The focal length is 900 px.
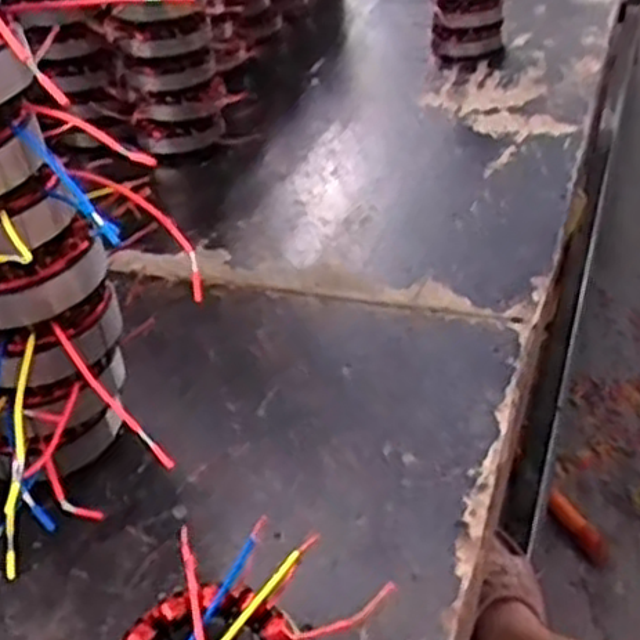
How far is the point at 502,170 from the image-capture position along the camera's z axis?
79.1 centimetres

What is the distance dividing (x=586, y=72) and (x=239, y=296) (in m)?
0.48

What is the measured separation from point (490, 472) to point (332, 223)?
30.3 centimetres

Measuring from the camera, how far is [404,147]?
836mm

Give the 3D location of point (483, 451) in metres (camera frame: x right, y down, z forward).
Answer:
(0.095, 0.076, 0.522)

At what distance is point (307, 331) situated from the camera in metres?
0.63

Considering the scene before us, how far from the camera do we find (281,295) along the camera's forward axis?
66.5 cm

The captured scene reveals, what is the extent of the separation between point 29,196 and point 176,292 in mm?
228

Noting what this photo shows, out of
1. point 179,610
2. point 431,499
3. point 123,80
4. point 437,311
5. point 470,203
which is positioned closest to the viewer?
point 179,610

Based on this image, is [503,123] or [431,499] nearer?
[431,499]

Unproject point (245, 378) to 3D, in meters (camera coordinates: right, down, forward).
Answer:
(-0.050, 0.039, 0.602)

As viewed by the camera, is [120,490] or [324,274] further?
[324,274]

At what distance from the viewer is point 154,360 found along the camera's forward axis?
2.017 feet

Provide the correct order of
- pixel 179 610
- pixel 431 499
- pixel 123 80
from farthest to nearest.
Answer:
pixel 123 80
pixel 431 499
pixel 179 610

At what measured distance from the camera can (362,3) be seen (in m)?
1.22

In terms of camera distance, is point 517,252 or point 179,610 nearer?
point 179,610

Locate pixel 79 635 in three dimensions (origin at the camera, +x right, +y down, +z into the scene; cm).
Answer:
(-12.2, 15.9, 46.6)

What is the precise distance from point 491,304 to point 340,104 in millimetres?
411

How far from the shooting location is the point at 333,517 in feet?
1.64

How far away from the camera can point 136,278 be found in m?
0.70

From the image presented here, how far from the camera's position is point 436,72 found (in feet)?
3.22

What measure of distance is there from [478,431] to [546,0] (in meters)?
0.80

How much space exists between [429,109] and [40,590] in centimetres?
61.9
